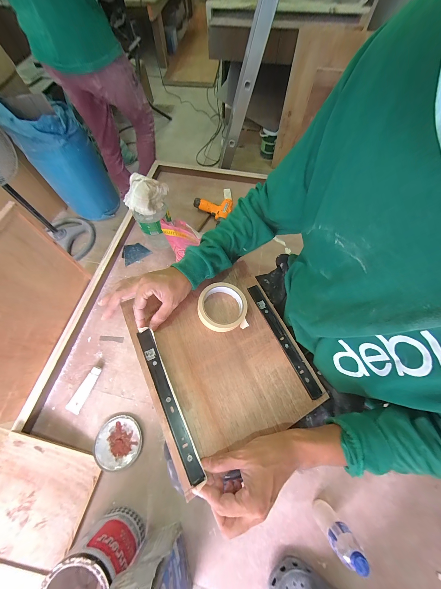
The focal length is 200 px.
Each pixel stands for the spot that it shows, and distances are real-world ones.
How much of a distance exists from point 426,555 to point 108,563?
80.4 centimetres

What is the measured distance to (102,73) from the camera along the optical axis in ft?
2.469

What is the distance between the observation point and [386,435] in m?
0.285

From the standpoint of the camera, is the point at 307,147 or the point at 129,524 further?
the point at 129,524

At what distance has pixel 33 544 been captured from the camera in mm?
542

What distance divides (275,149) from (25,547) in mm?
2240

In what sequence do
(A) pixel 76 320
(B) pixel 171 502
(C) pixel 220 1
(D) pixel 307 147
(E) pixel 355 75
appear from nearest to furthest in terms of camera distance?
(E) pixel 355 75, (D) pixel 307 147, (B) pixel 171 502, (A) pixel 76 320, (C) pixel 220 1

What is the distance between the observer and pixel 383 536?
21.91 inches

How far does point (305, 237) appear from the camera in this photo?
0.394 m

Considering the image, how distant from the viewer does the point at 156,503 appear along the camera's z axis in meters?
0.611

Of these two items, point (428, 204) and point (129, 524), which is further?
point (129, 524)

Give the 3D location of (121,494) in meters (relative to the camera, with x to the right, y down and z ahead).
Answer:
(-0.297, 0.598, 0.612)

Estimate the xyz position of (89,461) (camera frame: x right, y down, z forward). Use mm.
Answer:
(-408, 521, 636)

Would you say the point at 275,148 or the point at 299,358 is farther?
the point at 275,148

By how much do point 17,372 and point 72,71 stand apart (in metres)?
1.022

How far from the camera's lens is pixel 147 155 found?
1.238m

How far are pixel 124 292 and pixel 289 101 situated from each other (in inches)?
64.88

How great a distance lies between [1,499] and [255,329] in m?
0.852

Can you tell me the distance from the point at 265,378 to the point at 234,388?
6.1cm

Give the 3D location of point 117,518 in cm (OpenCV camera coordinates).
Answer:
(-28.3, 61.4, 56.0)

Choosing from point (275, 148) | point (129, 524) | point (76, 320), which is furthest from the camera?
point (275, 148)

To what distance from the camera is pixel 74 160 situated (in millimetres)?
1072

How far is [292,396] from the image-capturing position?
35.9 centimetres
